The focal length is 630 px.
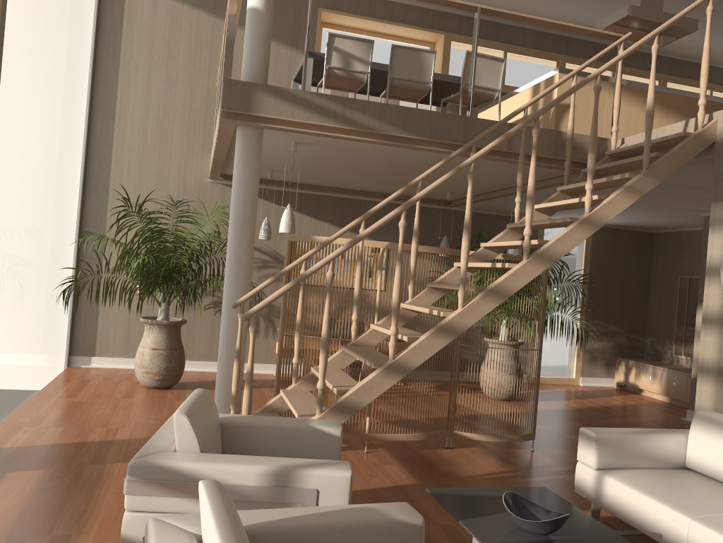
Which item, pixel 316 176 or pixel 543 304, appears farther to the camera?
pixel 316 176

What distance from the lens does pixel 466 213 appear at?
388 cm

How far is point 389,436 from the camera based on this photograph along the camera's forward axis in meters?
4.89

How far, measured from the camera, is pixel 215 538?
148 cm

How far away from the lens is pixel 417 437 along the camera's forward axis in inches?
196

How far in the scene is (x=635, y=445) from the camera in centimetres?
364

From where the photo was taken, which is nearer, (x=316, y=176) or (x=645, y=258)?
(x=316, y=176)

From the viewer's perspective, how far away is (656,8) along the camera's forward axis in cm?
688

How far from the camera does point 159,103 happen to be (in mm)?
7689

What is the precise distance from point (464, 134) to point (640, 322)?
5.99 metres

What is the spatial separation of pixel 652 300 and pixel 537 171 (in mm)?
4715

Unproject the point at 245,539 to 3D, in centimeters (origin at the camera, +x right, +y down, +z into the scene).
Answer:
(-28, 64, 149)

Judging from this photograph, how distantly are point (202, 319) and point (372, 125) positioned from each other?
409cm

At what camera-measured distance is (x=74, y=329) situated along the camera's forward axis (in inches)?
294

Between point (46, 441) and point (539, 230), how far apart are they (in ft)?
22.6

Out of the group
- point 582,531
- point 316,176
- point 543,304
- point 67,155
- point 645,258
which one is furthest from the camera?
point 645,258

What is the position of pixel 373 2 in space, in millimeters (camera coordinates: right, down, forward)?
(165, -3591, 8370)

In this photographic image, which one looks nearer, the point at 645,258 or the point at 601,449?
the point at 601,449

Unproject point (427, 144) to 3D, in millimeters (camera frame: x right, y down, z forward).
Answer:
(524, -1005, 4966)

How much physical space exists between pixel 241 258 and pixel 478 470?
7.74 ft

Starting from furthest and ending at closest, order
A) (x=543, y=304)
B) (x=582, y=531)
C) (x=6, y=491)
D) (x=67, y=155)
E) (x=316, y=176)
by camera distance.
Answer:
(x=316, y=176), (x=67, y=155), (x=543, y=304), (x=6, y=491), (x=582, y=531)

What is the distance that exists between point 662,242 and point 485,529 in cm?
787

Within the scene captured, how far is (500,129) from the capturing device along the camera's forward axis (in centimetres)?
507
